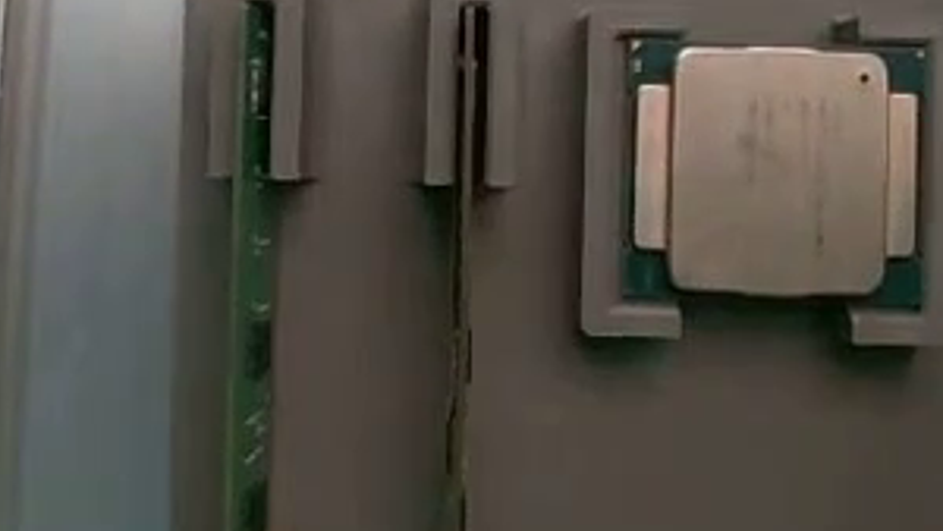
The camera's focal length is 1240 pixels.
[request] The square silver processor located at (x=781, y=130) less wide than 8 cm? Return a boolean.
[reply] true
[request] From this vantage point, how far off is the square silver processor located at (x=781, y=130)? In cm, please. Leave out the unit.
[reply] 21.4
